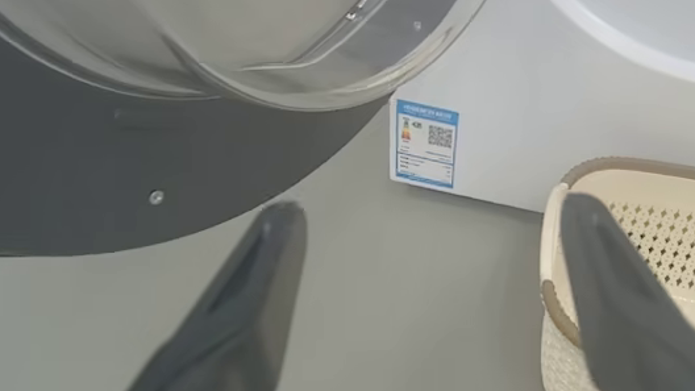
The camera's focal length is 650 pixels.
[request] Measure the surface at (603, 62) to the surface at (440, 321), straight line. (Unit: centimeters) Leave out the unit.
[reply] 26.4
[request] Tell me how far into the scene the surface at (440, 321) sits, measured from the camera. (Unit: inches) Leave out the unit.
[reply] 22.8
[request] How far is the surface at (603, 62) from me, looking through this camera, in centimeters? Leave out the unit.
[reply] 49.7
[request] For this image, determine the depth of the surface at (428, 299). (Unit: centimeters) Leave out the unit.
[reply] 59.6
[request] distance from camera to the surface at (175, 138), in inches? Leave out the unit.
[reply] 12.1
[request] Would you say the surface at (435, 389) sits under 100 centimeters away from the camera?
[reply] yes
